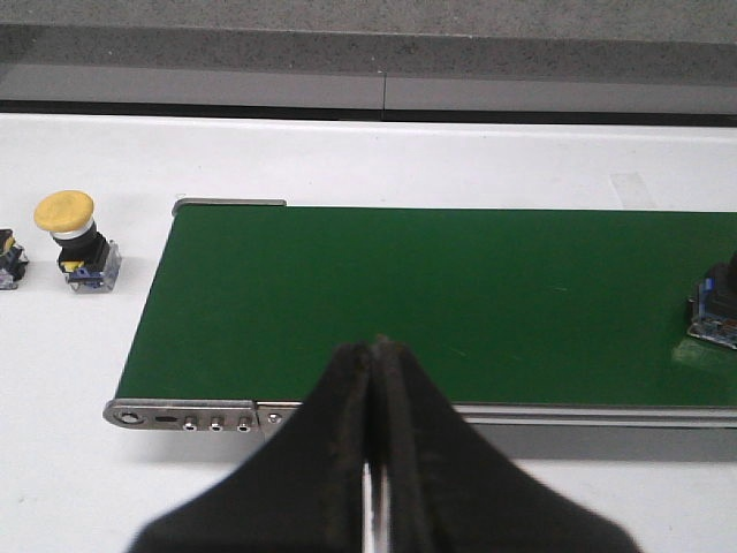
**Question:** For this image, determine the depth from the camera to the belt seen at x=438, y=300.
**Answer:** 0.349 m.

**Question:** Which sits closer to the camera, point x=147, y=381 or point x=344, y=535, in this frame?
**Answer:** Going with point x=344, y=535.

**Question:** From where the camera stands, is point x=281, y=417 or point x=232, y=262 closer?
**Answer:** Going with point x=281, y=417.

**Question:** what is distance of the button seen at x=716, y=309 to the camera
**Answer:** 0.320 m, roughly.

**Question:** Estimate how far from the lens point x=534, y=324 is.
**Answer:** Roughly 0.338 m from the viewpoint.

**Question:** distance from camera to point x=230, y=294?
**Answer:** Somewhere near 0.350 m.

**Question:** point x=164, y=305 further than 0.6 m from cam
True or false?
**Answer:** false

